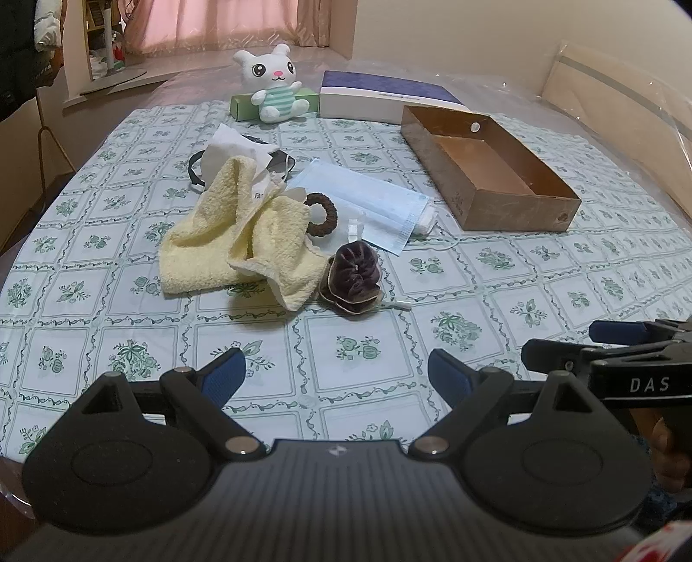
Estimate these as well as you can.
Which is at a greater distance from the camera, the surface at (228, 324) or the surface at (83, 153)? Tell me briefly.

That would be the surface at (83, 153).

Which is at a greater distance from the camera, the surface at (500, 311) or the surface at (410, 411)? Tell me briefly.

That would be the surface at (500, 311).

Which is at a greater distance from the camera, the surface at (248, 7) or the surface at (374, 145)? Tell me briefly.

That would be the surface at (248, 7).

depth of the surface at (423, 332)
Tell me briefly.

Roughly 294 millimeters.

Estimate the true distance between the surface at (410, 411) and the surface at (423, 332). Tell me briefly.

Roughly 81 millimeters in a straight line.

